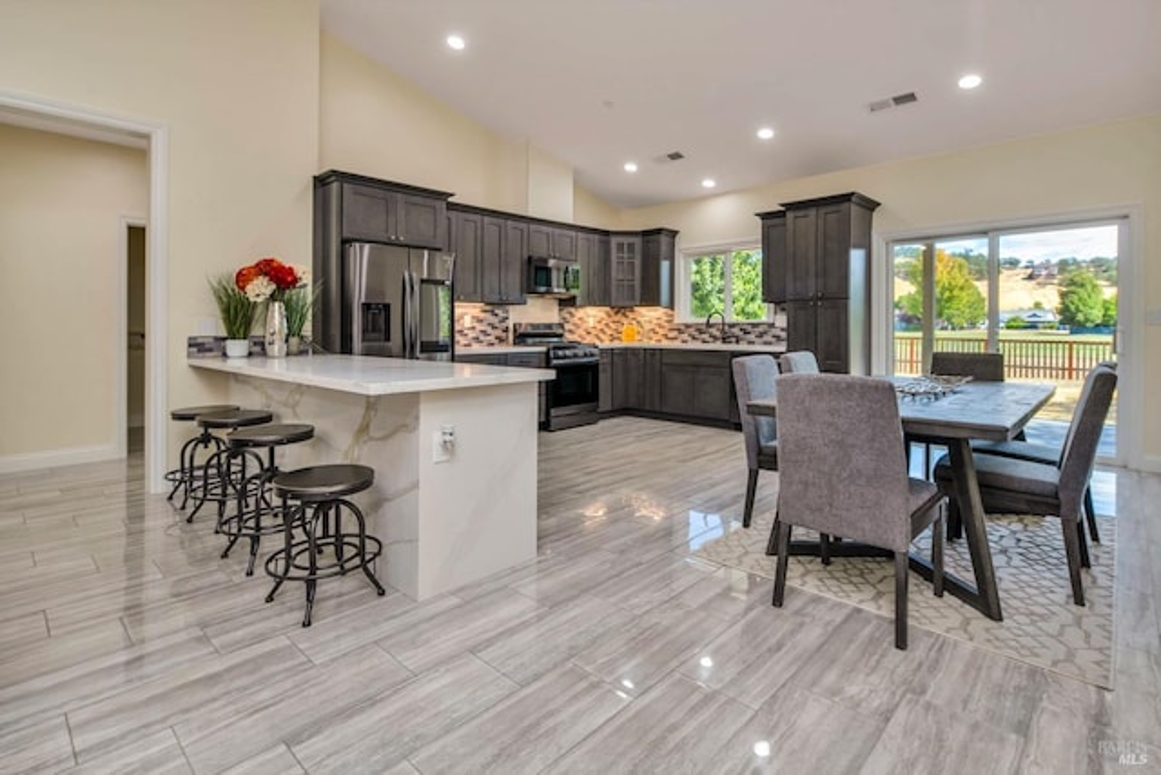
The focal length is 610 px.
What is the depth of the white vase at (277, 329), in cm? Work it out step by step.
Edge pixels: (275, 300), (275, 357)
Physical size: about 37.4 cm
Size in pixels = 357 - 300 = 57 px
Distance from the camera = focal length * physical size / size in pixels = 610 * 37.4 / 57 = 400.2 cm
